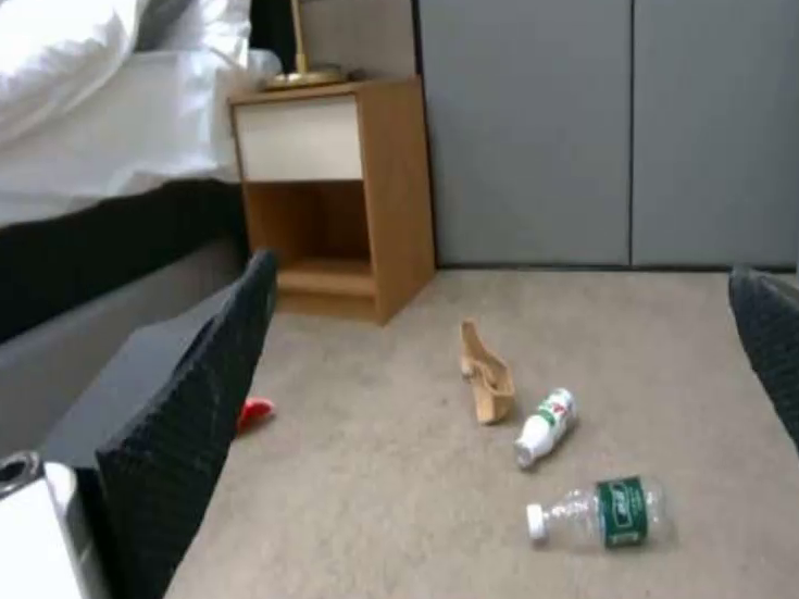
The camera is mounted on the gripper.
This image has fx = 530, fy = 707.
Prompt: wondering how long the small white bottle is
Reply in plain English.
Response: 0.131m end to end.

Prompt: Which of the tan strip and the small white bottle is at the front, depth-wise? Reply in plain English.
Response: That would be the small white bottle.

